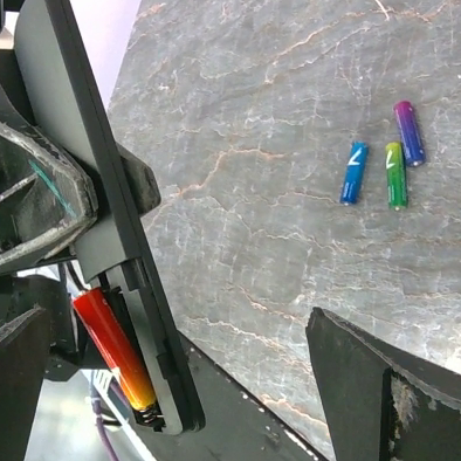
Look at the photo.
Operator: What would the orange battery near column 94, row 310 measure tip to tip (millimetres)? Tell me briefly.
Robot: 42 mm, roughly.
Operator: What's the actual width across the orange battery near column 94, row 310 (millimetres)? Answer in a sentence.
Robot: I'd say 10 mm.
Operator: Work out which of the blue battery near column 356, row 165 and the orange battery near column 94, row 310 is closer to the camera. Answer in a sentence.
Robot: It looks like the orange battery is nearer.
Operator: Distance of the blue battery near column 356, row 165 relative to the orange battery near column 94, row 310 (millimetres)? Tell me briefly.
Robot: roughly 232 mm
